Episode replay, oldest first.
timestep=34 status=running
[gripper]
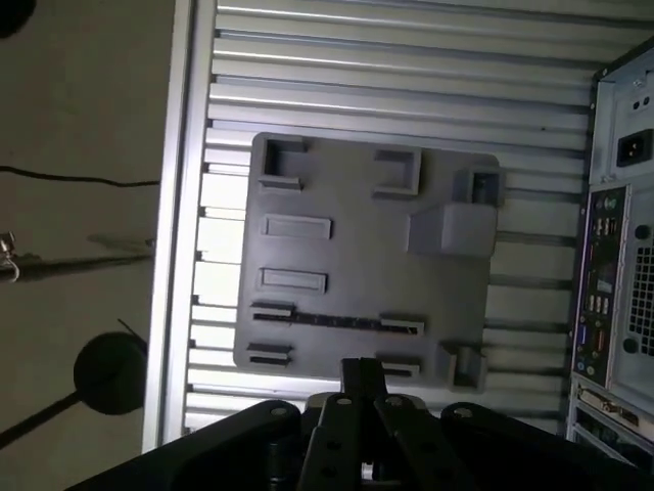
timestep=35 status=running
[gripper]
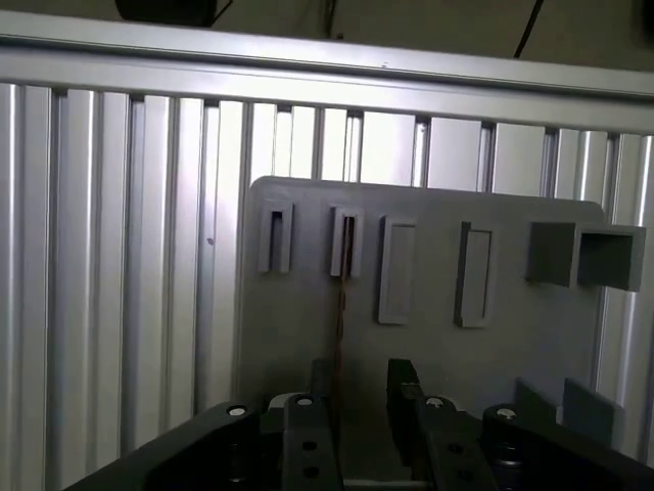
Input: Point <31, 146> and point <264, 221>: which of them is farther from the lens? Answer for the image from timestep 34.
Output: point <31, 146>
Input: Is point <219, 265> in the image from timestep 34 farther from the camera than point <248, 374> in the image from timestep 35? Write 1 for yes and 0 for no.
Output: 1
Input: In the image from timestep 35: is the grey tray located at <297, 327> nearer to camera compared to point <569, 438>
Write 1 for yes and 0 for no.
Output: 0
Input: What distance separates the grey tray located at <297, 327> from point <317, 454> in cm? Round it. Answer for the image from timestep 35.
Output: 14 cm
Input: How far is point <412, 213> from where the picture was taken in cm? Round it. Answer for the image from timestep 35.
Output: 22 cm
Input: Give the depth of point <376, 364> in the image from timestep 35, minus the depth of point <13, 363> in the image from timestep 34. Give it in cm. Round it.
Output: -93 cm
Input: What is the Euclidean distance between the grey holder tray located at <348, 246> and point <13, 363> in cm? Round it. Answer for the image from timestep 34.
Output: 128 cm
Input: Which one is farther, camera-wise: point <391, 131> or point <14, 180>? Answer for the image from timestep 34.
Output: point <14, 180>
